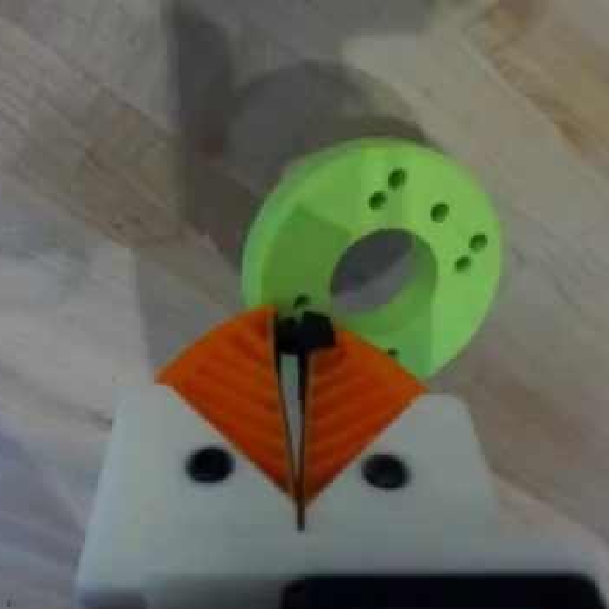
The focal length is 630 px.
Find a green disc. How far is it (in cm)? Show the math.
Position in the image: (418, 190)
Edge pixels: (266, 196), (496, 294)
Size in pixels = √((496 - 266)² + (294 - 196)²) = 250 px
Actual size ≈ 8.2 cm
Depth = focal length × actual size / size in pixels = 630 × 8.2 / 250 = 20.7 cm
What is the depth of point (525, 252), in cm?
27.1
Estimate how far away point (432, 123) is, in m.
0.237
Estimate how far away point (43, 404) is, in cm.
26.6
